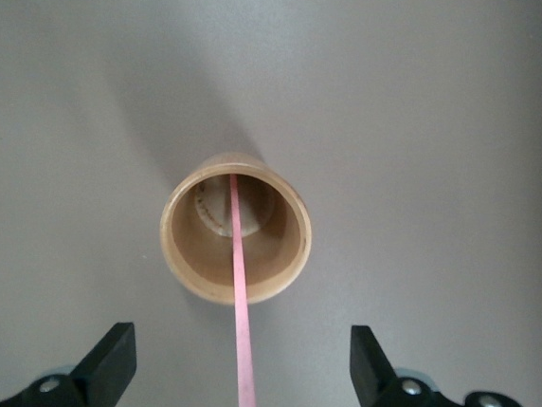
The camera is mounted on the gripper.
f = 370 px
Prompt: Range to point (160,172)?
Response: Its depth is about 30.8 cm.

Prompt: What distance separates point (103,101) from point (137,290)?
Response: approx 16.3 cm

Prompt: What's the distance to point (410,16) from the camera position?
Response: Point (410,16) sits about 30.7 cm away.

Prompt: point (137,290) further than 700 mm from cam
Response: No.

